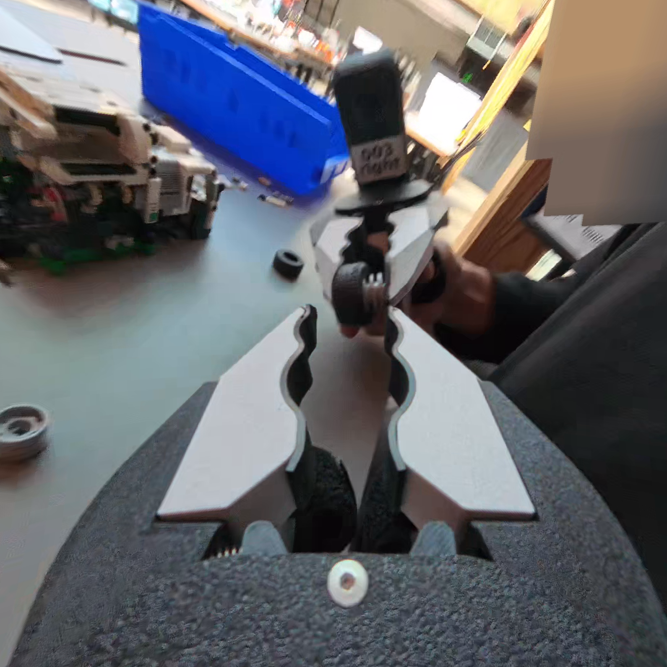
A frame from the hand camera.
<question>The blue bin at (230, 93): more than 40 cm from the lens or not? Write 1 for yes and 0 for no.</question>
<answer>1</answer>
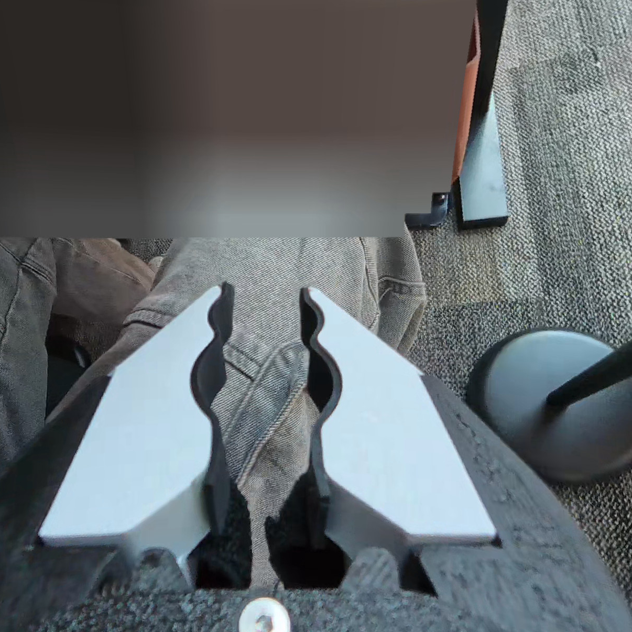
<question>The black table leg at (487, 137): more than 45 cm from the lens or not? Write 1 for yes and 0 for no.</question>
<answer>1</answer>
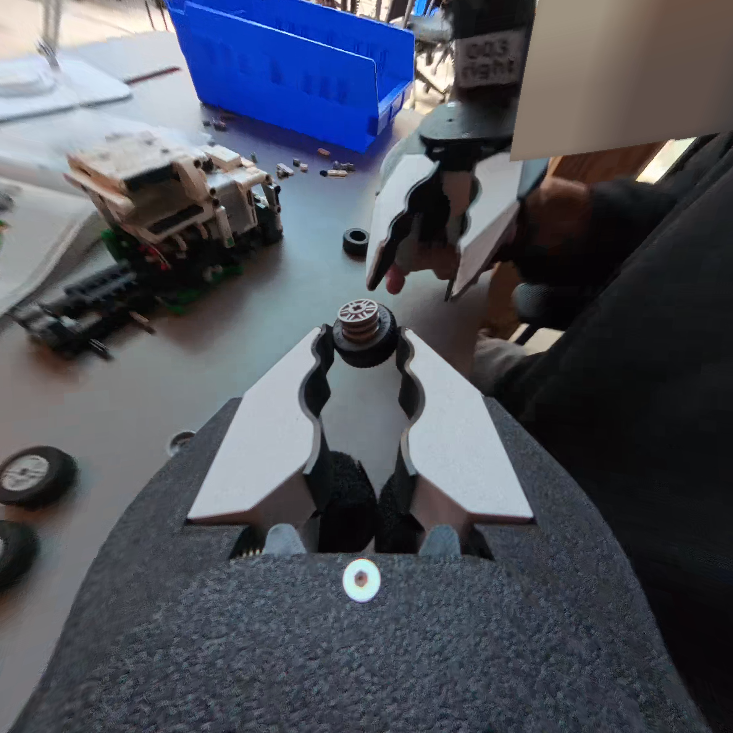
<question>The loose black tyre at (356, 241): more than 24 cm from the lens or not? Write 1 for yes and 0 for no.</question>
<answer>1</answer>
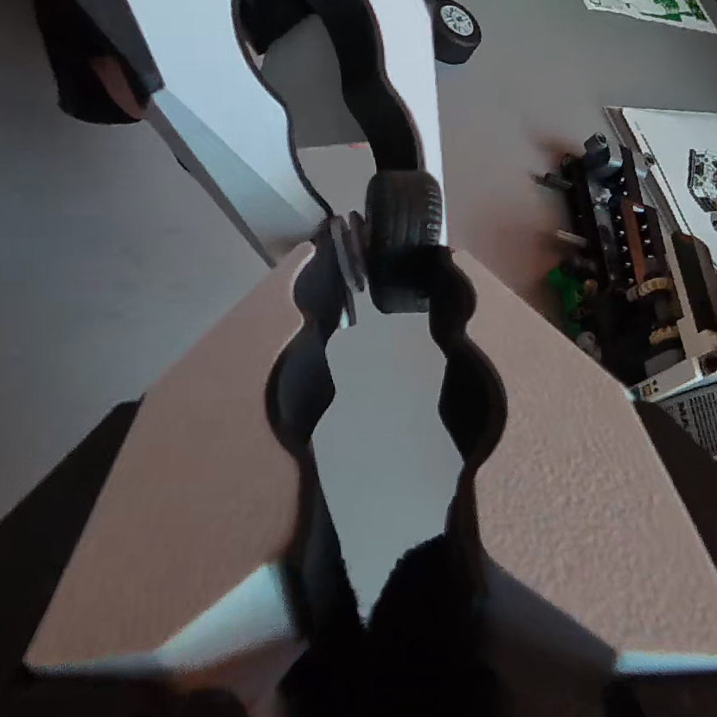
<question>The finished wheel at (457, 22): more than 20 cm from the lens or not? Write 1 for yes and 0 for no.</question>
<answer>1</answer>
